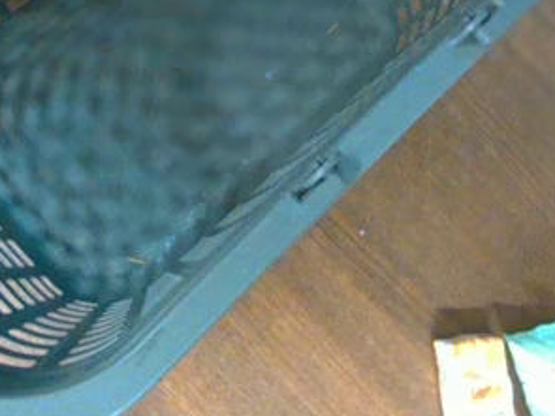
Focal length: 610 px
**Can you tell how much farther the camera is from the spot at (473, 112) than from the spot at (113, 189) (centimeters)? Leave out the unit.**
8.0

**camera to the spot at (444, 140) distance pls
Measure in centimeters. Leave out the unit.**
55.8

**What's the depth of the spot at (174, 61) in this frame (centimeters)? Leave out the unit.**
50.8

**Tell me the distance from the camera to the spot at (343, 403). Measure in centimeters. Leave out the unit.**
50.9

